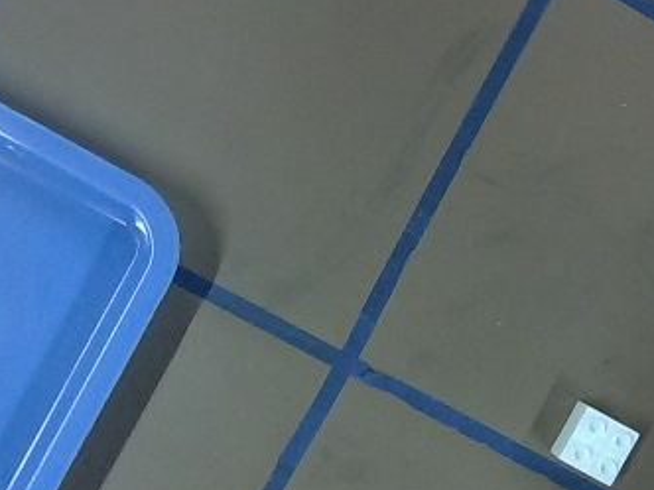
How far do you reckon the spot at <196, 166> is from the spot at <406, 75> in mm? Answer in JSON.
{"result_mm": 118}
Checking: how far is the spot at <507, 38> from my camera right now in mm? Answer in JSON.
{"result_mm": 481}
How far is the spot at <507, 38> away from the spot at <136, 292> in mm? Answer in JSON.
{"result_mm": 228}
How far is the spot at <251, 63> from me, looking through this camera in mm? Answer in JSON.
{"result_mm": 482}
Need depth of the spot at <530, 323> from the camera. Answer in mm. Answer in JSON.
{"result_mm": 481}
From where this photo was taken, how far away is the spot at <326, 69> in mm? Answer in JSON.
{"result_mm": 482}
